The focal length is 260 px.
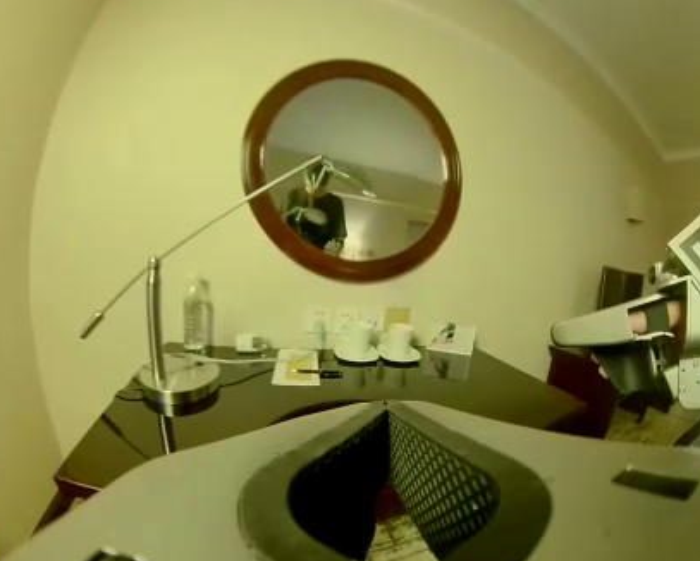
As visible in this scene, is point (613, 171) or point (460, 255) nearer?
point (460, 255)

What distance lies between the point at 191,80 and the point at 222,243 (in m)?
0.559

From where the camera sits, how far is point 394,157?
2.855 feet

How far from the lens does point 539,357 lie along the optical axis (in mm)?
1187

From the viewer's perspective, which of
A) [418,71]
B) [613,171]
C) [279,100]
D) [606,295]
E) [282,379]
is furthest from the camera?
[613,171]

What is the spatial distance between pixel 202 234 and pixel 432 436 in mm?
844

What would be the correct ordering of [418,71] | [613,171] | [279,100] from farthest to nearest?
[613,171] → [418,71] → [279,100]

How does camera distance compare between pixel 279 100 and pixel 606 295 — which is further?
pixel 606 295

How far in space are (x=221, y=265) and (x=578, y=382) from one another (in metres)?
1.691

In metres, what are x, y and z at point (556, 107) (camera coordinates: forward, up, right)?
(1.069, 1.023, 1.185)

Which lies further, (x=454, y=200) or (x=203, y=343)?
(x=454, y=200)

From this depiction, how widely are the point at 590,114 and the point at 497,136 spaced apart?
112.7cm

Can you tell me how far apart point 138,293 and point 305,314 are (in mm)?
535

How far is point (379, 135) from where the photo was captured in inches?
33.30

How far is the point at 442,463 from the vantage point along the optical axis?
0.216 feet

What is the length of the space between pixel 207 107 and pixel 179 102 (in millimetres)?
97

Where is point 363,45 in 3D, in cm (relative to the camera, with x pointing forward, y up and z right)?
(78.4, 89.1, 2.9)

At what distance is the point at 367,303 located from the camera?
0.906m

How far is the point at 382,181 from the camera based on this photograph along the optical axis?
2.846 feet

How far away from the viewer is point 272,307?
2.709 feet

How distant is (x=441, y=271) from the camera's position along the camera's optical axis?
970 millimetres

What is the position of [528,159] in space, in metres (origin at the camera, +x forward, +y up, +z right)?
(1.042, 0.608, 0.878)

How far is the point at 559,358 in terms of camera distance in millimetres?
1128
